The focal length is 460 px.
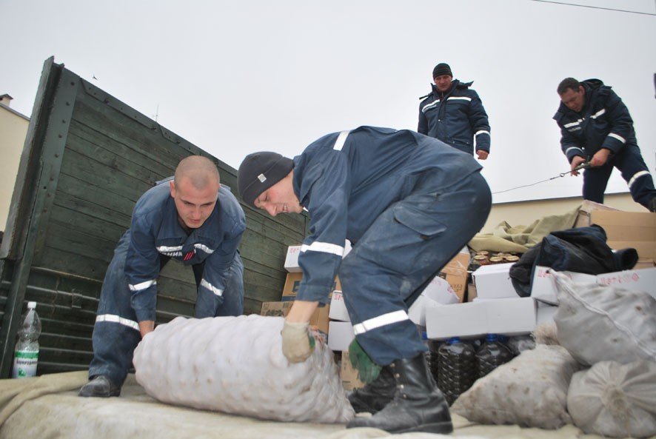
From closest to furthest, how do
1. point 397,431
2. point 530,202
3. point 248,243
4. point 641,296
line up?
point 397,431, point 641,296, point 248,243, point 530,202

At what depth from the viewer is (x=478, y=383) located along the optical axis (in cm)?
175

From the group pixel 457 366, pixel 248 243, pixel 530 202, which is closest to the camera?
pixel 457 366

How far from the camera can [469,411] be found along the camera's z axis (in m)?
1.72

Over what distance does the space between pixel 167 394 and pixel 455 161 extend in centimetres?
147

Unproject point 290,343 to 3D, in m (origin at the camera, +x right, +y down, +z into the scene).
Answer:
(-0.12, 0.41, 1.52)

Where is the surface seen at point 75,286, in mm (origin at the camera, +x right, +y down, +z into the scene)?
(-1430, 381, 2625)

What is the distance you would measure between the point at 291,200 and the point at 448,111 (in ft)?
9.90

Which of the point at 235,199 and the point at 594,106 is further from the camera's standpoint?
the point at 594,106

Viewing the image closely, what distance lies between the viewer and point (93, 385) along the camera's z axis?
6.84 feet

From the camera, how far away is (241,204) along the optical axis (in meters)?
3.98

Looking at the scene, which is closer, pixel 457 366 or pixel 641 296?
pixel 641 296

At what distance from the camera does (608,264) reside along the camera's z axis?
105 inches

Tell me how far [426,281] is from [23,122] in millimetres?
8791

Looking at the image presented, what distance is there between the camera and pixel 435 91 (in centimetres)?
462

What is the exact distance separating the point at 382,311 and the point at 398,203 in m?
0.41

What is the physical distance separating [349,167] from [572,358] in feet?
3.83

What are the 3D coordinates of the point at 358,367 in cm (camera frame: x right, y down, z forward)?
(11, 55, 171)

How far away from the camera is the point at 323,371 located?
172 centimetres

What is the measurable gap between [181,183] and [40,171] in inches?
30.9

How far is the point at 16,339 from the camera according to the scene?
231 cm

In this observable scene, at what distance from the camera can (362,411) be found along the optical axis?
190 cm

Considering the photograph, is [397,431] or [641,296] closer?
[397,431]
